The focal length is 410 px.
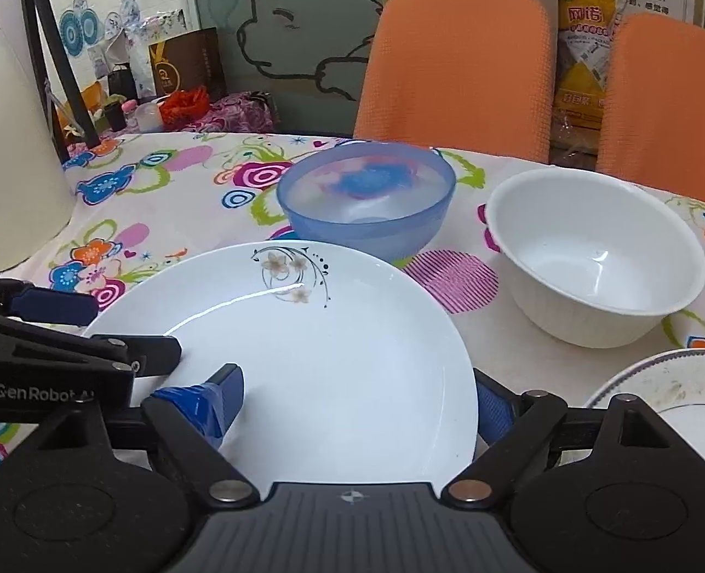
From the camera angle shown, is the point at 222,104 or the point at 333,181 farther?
the point at 222,104

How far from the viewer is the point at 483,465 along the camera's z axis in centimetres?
6.5

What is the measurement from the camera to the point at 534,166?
30.7 cm

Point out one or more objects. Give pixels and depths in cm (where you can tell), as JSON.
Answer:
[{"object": "white bowl", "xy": [595, 265], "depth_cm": 20.8}, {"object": "blue bowl", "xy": [365, 205]}]

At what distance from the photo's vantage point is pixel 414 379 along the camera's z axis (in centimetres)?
14.2

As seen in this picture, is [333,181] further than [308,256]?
Yes

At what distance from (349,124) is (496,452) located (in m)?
1.481

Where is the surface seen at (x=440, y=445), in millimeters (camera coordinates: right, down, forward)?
(27, 49, 117)

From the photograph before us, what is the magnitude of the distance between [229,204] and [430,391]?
22.9cm

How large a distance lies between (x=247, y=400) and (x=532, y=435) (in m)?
0.111

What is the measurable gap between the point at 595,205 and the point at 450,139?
0.555m

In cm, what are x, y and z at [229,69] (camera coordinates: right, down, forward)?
(-50.3, -87.4, 144.0)

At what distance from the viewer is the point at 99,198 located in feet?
1.147

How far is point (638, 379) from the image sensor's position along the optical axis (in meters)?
0.125

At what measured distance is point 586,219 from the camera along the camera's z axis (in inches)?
8.06

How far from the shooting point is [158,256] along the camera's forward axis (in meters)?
0.261

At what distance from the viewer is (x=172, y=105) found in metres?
1.230

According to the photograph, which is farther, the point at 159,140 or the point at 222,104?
the point at 222,104
